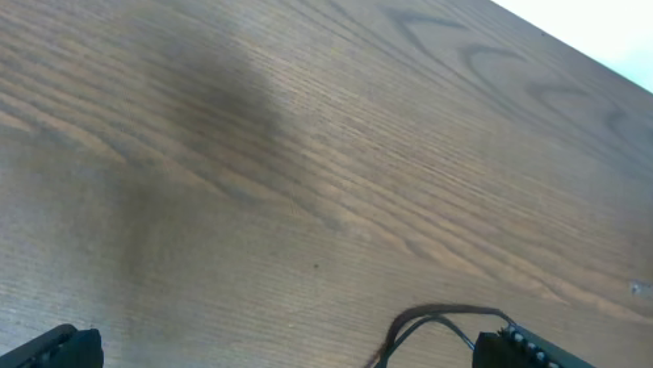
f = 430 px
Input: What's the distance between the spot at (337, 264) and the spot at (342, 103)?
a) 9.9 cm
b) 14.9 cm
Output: b
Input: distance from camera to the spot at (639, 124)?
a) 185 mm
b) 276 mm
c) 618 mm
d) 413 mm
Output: c
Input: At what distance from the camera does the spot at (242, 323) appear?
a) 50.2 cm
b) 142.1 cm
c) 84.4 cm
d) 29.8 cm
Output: d
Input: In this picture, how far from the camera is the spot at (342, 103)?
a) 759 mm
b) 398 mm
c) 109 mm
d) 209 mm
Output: b
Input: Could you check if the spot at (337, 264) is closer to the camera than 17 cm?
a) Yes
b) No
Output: b
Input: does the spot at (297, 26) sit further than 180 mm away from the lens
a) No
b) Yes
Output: b
